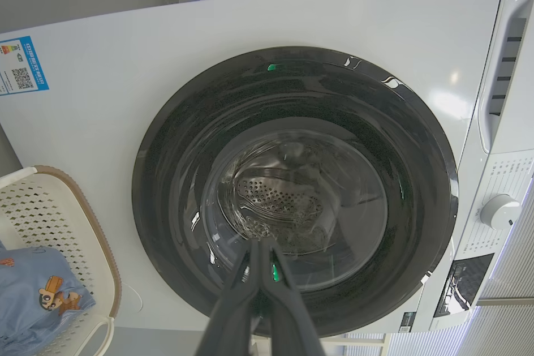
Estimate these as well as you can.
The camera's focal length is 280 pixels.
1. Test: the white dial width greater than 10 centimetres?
No
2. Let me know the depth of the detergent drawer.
~31.0 centimetres
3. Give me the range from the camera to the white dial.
~39.0 centimetres
